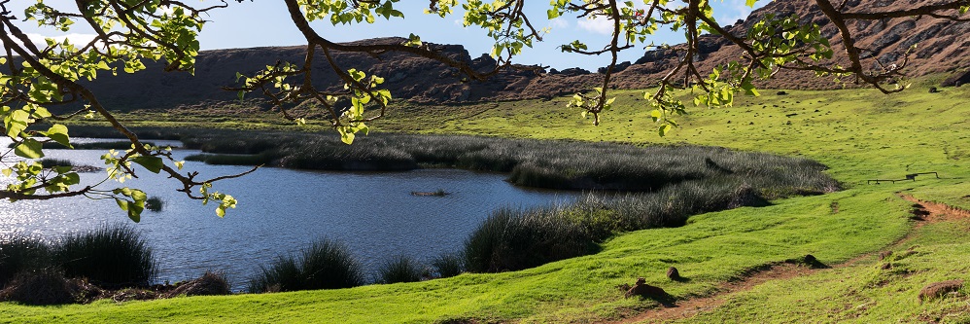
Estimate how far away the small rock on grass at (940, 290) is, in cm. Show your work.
Endpoints: (918, 295), (964, 282)
Actual size ≈ 41.6 cm
Size in the image = √((964 - 918)² + (295 - 282)²) = 48 px
Focal length ≈ 640 px
Distance = focal length · actual size / size in the image = 640 · 41.6 / 48 = 554.7 cm
